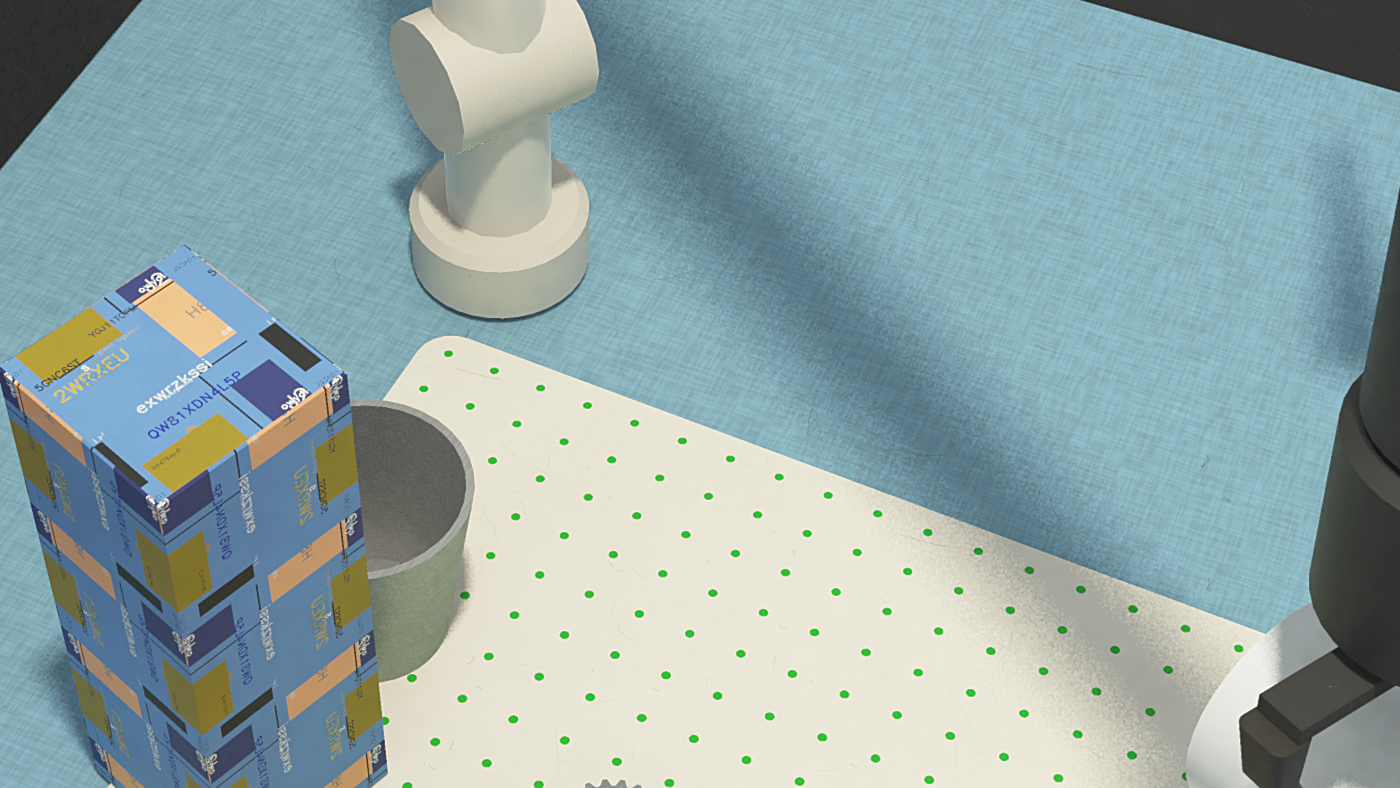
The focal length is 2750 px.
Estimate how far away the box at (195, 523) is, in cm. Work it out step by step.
Physical span ≈ 10.2 cm
Endpoints: (39, 540), (360, 507)
Apparent span = √((360 − 39)² + (540 − 507)²) = 323 px
Distance from the camera = focal length × physical span / apparent span = 2750 × 10.2 / 323 = 86.8 cm
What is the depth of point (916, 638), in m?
1.011
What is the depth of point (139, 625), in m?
0.840
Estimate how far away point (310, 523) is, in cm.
83.4
